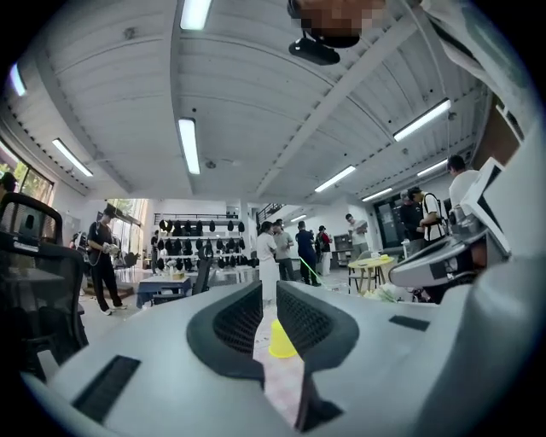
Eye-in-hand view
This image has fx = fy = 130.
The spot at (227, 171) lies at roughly 2.868 m from the camera.
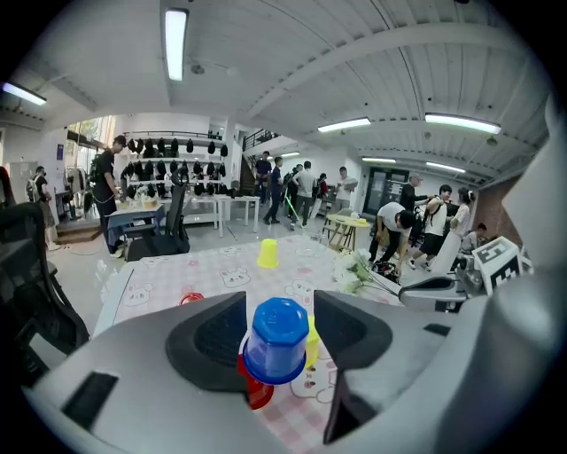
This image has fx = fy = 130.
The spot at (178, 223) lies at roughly 0.957 m from the camera.
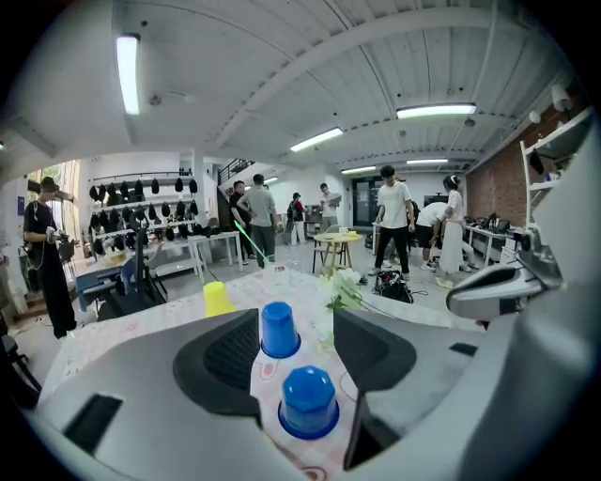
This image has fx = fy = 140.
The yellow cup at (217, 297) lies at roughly 0.273 m from the camera.
